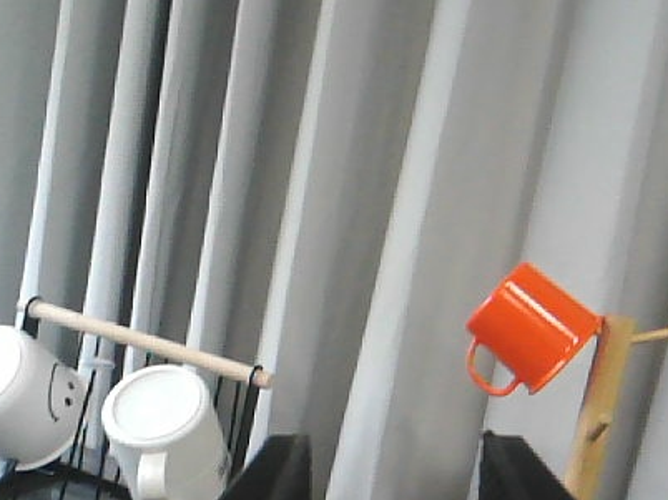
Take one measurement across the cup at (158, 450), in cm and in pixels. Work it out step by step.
Real span ≈ 7.4 cm
Edges: (118, 464), (219, 431)
Span in the image = √((219 - 118)² + (464 - 431)²) = 106 px
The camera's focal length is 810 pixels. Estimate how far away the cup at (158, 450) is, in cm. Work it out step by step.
Distance from the camera = focal length × real span / span in the image = 810 × 7.4 / 106 = 56.5 cm
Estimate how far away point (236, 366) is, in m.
0.66
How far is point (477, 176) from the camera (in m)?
0.74
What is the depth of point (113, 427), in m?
0.58
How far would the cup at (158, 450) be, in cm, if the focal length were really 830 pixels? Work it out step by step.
Distance from the camera = focal length × real span / span in the image = 830 × 7.4 / 106 = 57.9 cm
